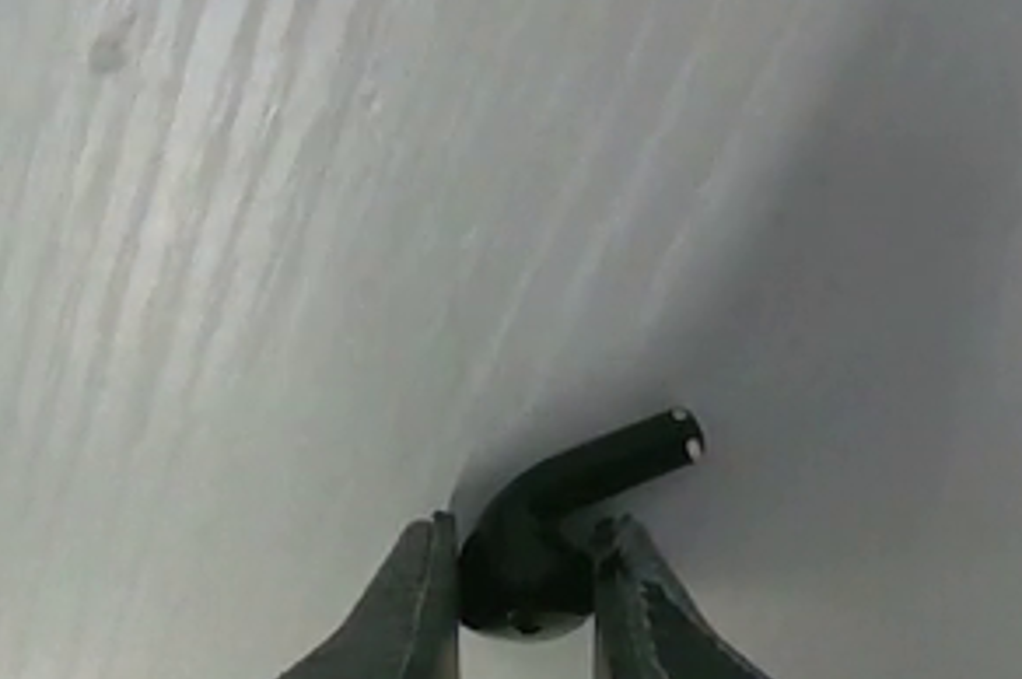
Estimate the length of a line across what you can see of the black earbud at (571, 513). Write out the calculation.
True span ≈ 2.9 cm
Edges: (488, 631), (634, 425)
Apparent span = √((634 − 488)² + (631 − 425)²) = 252 px
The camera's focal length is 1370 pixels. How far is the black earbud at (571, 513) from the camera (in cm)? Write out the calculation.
Distance from the camera = focal length × true span ÷ apparent span = 1370 × 2.9 ÷ 252 = 15.8 cm
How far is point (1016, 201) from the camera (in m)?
0.132
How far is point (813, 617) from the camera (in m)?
0.151
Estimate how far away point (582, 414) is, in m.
0.147
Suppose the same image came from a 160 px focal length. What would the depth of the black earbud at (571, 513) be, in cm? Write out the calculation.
Distance from the camera = focal length × true span ÷ apparent span = 160 × 2.9 ÷ 252 = 1.8 cm
